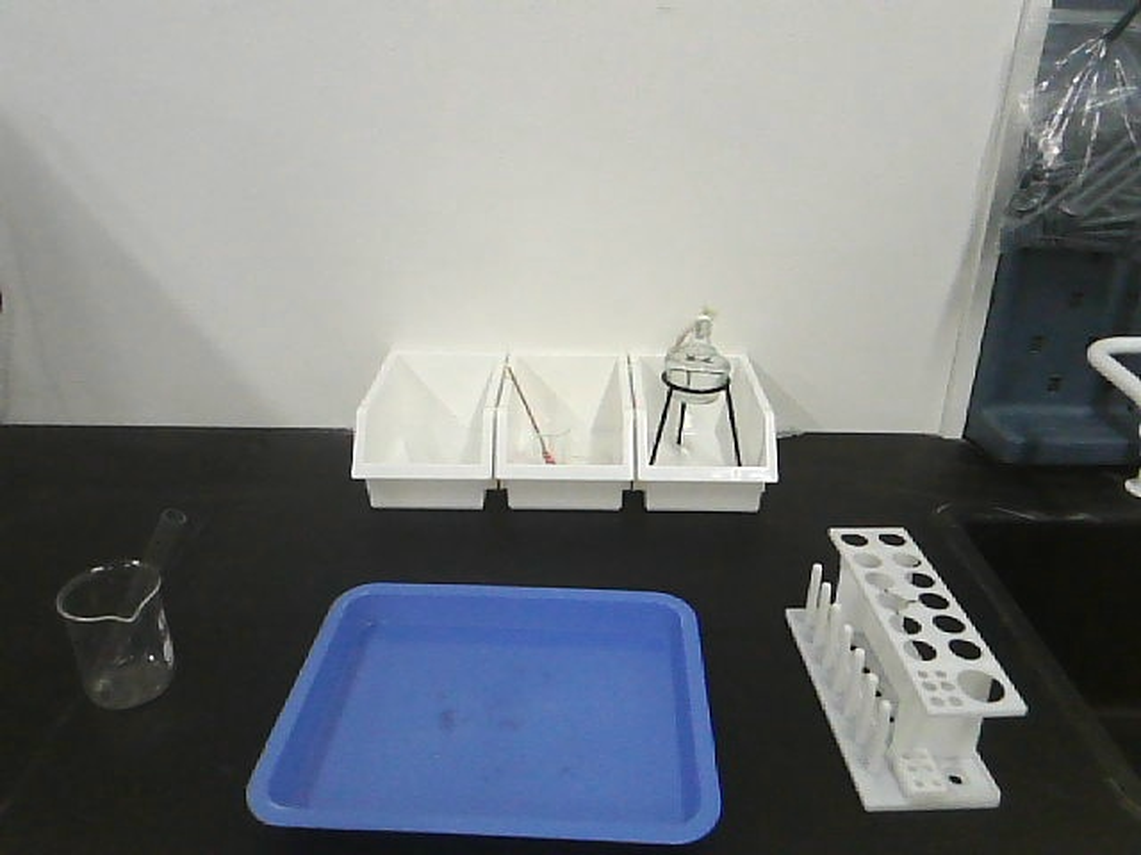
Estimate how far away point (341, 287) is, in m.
1.125
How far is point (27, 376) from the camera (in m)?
1.187
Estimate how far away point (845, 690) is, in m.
0.725
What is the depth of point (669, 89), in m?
1.021
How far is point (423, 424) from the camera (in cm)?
118.3
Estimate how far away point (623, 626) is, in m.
0.814
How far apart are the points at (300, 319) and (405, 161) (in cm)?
25.2
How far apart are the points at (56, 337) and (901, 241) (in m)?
1.101
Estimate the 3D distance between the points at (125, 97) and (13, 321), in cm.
34.0
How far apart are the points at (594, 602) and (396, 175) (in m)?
0.583
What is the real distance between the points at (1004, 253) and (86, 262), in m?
1.140
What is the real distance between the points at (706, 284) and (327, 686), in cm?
66.6
